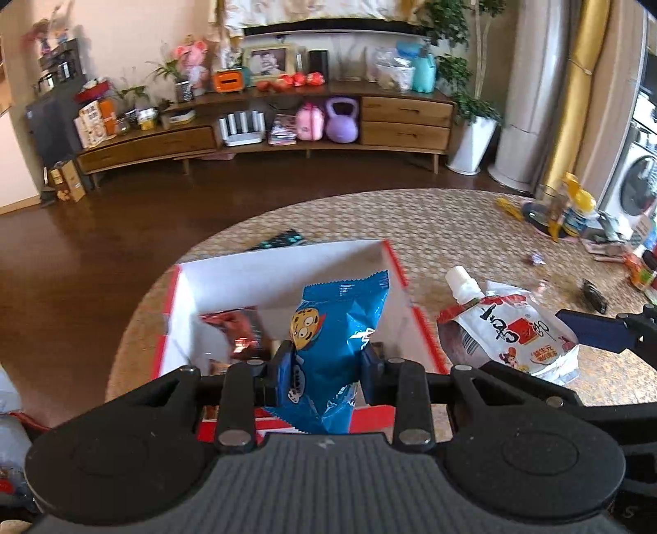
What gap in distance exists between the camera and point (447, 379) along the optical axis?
0.09 meters

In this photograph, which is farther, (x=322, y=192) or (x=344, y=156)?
(x=344, y=156)

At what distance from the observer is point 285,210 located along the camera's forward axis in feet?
2.05

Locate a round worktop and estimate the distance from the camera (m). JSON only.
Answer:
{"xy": [452, 230], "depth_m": 0.574}

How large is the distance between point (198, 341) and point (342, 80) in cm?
178.1

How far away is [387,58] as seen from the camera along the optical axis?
1.31 metres

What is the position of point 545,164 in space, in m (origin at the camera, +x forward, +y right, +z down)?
(1.397, 1.309, -0.653)

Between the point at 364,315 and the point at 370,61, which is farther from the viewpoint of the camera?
the point at 370,61

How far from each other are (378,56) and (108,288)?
5.914 feet

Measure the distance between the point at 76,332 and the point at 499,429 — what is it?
4.937 feet

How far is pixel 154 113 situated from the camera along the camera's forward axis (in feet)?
5.06

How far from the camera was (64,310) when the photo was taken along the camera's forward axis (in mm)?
1088

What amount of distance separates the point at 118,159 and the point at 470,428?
2277 mm

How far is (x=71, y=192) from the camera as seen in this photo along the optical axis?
1.65 m

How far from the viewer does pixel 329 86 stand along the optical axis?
4.999 feet

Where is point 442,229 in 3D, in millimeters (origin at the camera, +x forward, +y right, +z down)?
(577, 234, -89)

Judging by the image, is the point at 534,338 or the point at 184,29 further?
the point at 184,29

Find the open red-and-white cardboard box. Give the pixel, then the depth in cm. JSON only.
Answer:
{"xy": [283, 267], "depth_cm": 40.0}

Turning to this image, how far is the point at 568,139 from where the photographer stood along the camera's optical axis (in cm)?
119.5
